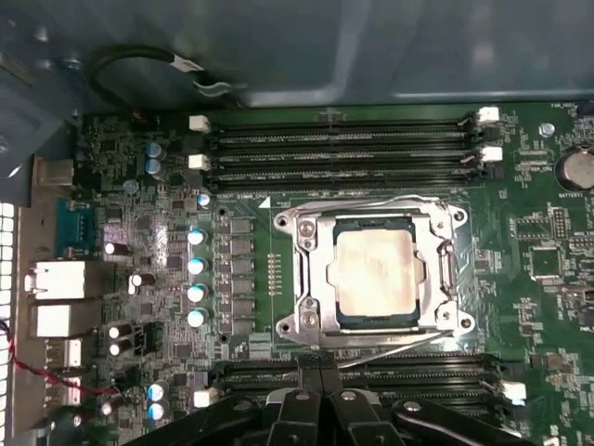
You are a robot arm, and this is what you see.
At what distance from the camera does the green motherboard near (139, 187) appear? [cm] Use a full sentence.

The photo places the green motherboard near (139, 187) at a depth of 19.9 centimetres.

please estimate depth for the cpu near (376, 268)
[cm] Use a full sentence.

The distance between the lens and the cpu near (376, 268) is 18.6 centimetres.

how far apart the green motherboard near (139, 187) and the spot at pixel (531, 306)
[cm] Use a full sentence.

The green motherboard near (139, 187) and the spot at pixel (531, 306) are 21.8 centimetres apart.

I'd like the distance from the camera to the spot at pixel (21, 197). [cm] Use a full sentence.

The camera is separated from the spot at pixel (21, 197) by 16.4 centimetres.

Looking at this photo, what's the depth of the spot at pixel (151, 380)? [cm] Use a full sentence.

The distance between the lens and the spot at pixel (151, 380) is 18.9 centimetres.

Give the depth of the spot at pixel (531, 306) relative to the camera. [cm] Use a full sentence.

The estimated depth of the spot at pixel (531, 306) from the camera is 19.2 centimetres.

